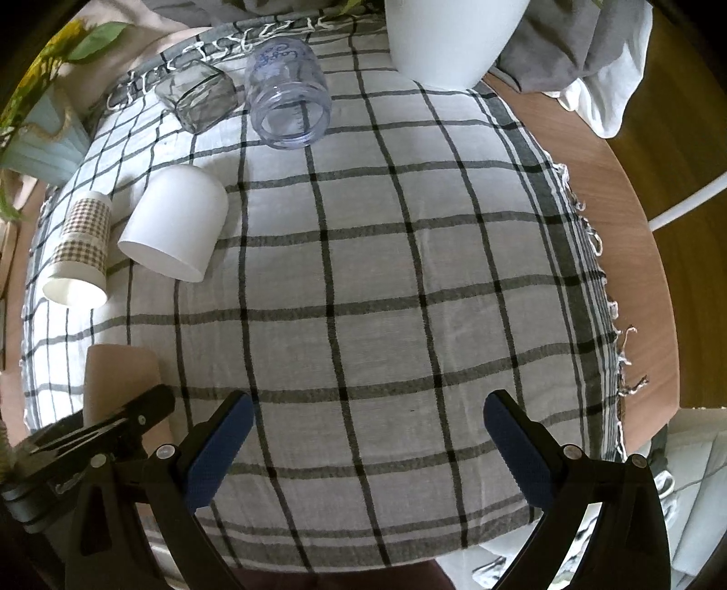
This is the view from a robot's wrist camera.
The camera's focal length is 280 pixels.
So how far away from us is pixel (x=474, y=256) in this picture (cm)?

Roughly 18.9 centimeters

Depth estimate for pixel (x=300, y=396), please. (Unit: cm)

Roughly 16.8 centimeters

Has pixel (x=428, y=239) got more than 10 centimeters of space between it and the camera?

Yes

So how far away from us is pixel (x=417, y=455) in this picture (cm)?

Roughly 16.3 centimeters

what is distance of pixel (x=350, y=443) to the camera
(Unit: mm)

Roughly 163 millimeters

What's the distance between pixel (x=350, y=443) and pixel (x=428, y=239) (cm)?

Roughly 14.7 centimeters

